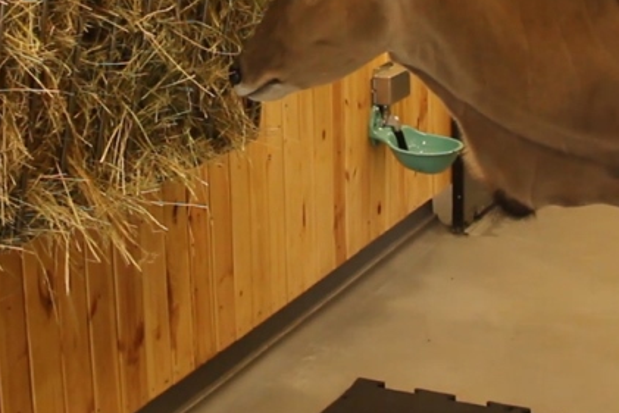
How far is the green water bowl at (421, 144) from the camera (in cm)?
356.1
